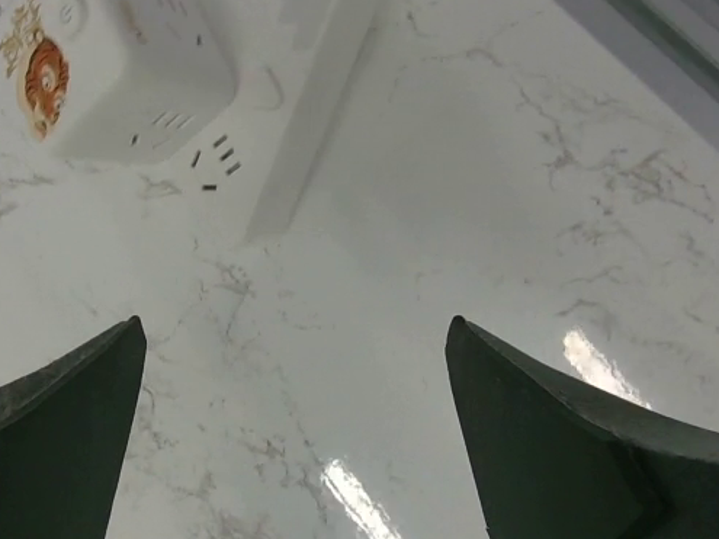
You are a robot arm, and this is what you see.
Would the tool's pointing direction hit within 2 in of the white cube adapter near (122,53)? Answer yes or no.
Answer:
No
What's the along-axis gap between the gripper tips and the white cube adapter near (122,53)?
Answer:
3.1 in
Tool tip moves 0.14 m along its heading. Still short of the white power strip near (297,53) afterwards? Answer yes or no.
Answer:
No
